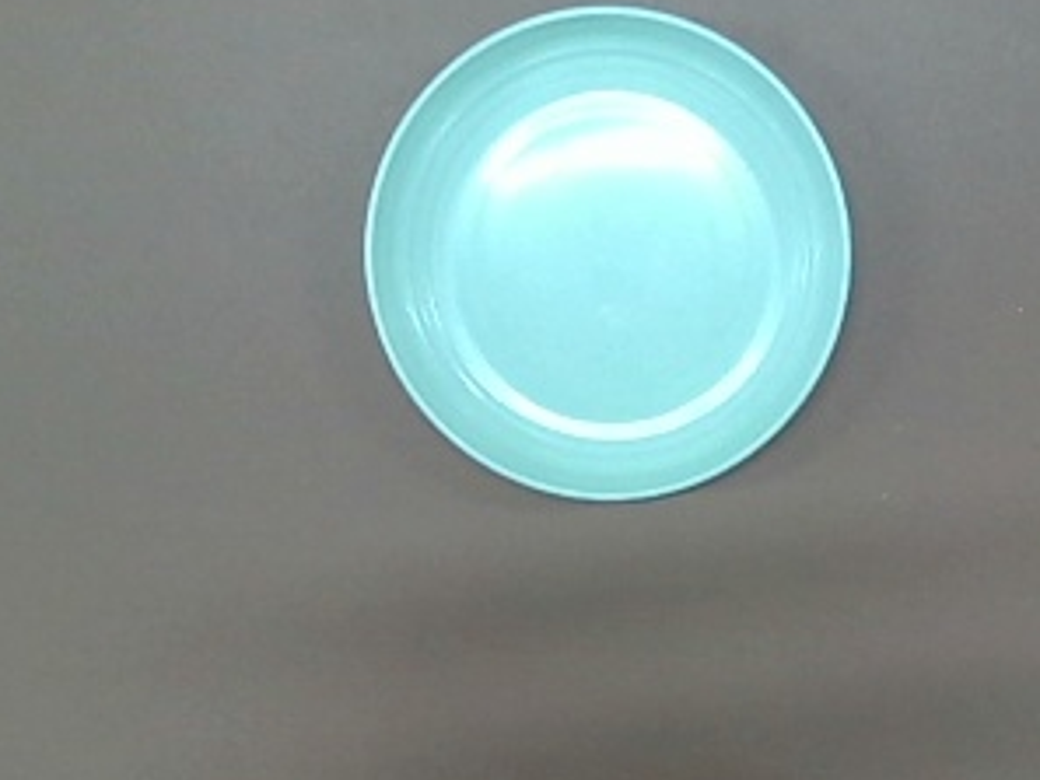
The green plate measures 7.8 inches across.
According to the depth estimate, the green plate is 22.5 inches from the camera.
